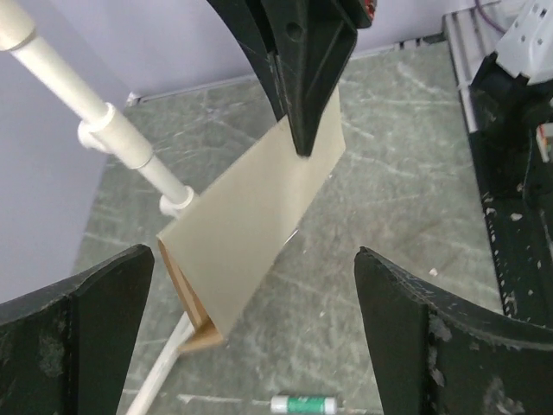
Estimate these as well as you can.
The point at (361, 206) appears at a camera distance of 578 millimetres.
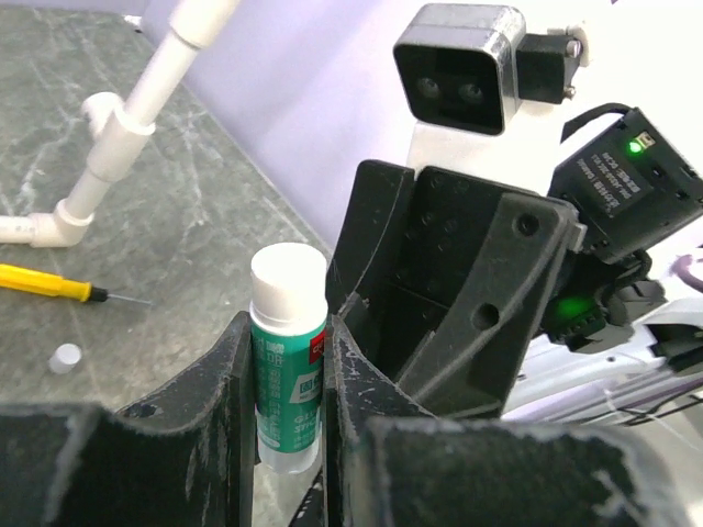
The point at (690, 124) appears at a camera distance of 653 millimetres.
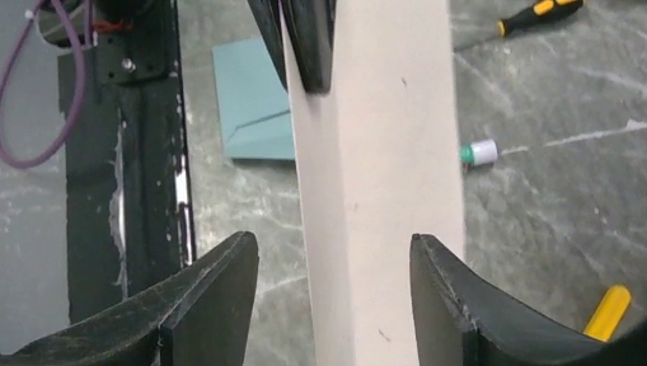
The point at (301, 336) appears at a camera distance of 480 millimetres.
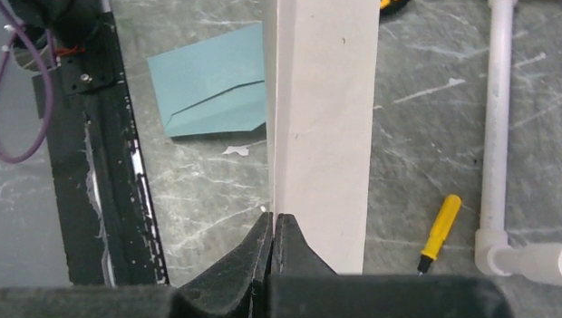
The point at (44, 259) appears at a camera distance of 494 millimetres.
